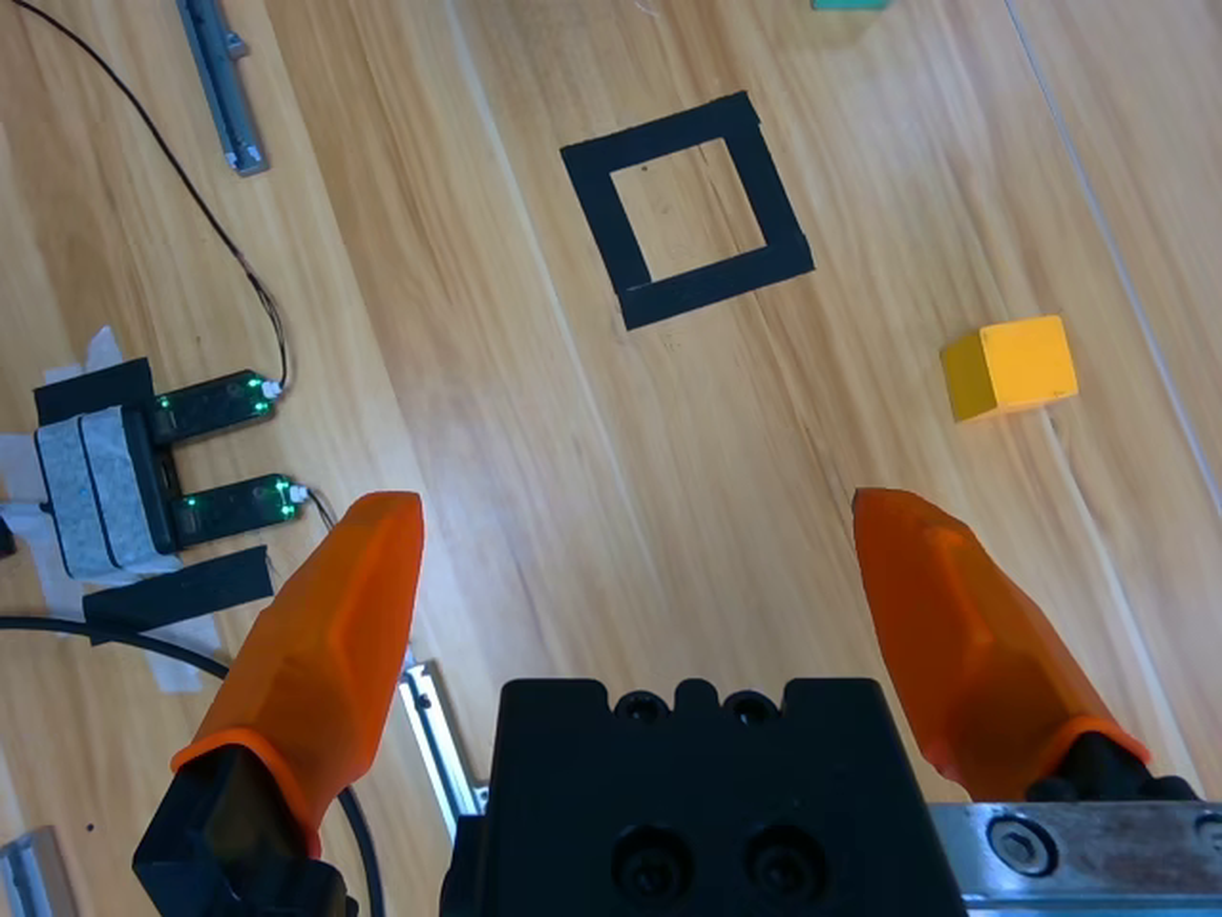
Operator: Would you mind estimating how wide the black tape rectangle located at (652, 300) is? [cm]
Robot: Around 10.2 cm across.
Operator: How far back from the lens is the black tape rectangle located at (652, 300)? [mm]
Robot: It's about 377 mm away.
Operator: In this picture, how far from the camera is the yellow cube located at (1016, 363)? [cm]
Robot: It's roughly 34.1 cm from the lens.
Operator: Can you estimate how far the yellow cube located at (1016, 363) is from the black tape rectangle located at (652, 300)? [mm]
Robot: Around 173 mm, point to point.
